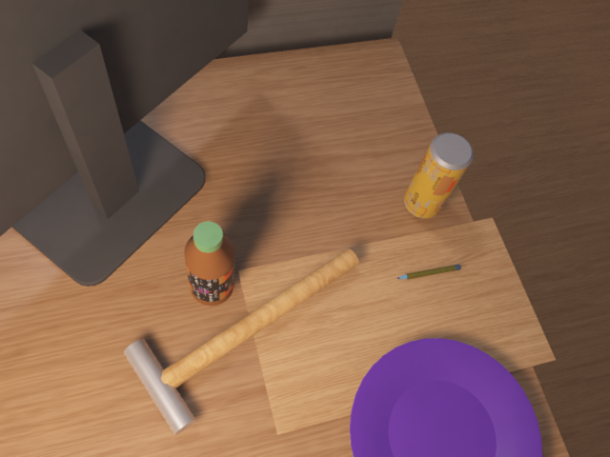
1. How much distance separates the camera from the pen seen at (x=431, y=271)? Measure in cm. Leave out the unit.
78.8
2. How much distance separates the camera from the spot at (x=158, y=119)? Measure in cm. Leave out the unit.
86.0
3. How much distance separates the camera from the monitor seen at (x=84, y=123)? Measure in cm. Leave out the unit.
60.9
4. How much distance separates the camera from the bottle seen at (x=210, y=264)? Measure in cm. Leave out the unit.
64.8
